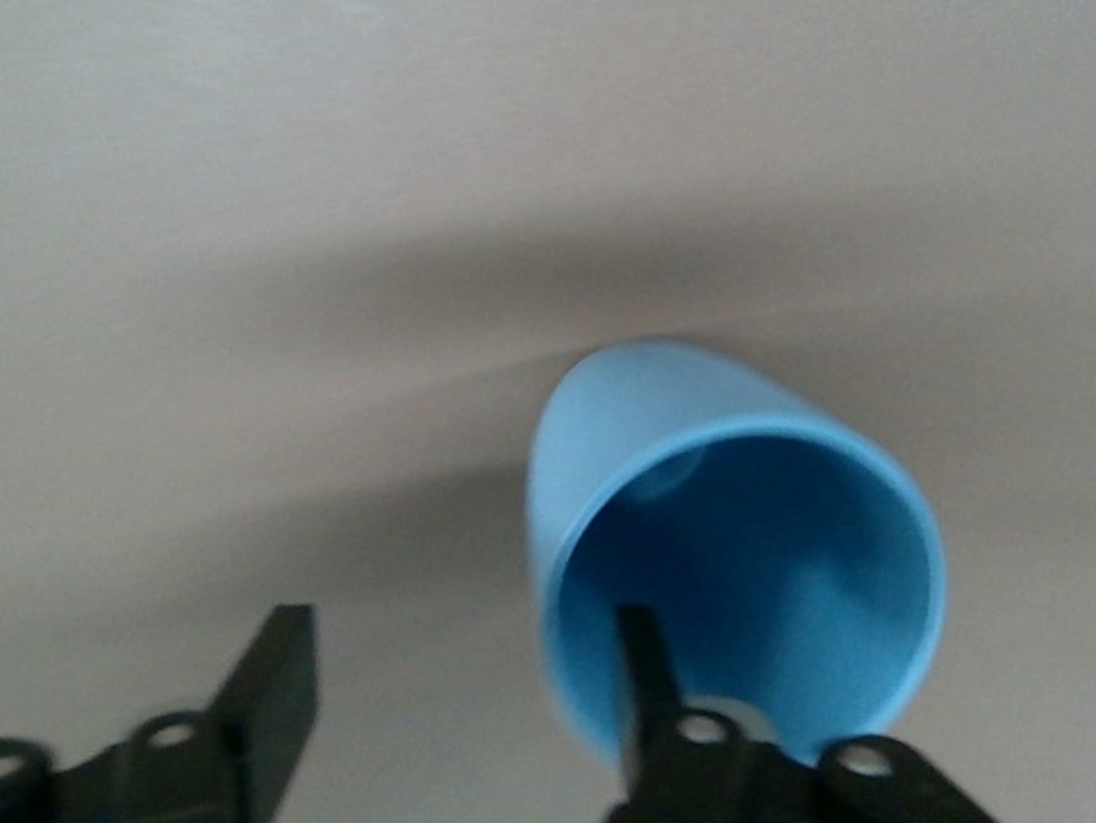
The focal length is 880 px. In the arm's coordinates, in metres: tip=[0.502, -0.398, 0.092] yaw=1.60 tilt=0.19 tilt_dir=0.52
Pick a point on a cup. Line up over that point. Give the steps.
Cup: pixel (699, 494)
Spot straight below the gripper: (450, 441)
Offset right in the image ≈ 0.070 m
Offset up in the image ≈ -0.012 m
Image right, in the arm's axes = (cos(yaw), sin(yaw)) = (cos(1.60), sin(1.60)) = (-0.029, 1.000)
Image up, in the arm's axes = (-sin(yaw), cos(yaw)) = (-1.000, -0.029)
Move = offset right × image right + offset up × image up = 0.070 × (-0.029, 1.000) + (-0.012) × (-1.000, -0.029) = (0.010, 0.070) m
Goal = tip + move = (0.502, -0.398) + (0.010, 0.070) = (0.512, -0.328) m
Distance to move = √(0.010² + 0.070²) = 0.071 m
Lined up to begin with (within 0.02 m)? 0.071 ≥ 0.02, so no
